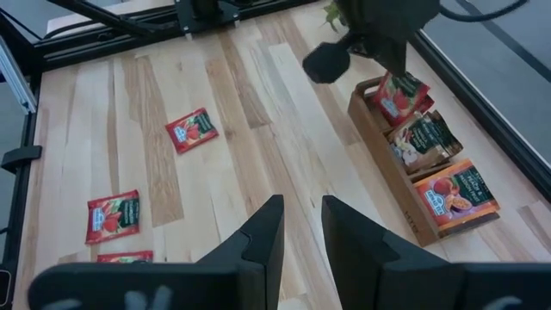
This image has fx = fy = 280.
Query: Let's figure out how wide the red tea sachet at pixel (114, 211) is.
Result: 2.9 inches.
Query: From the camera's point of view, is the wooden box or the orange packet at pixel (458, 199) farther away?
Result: The wooden box.
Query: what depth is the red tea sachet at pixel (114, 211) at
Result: 15.9 inches.
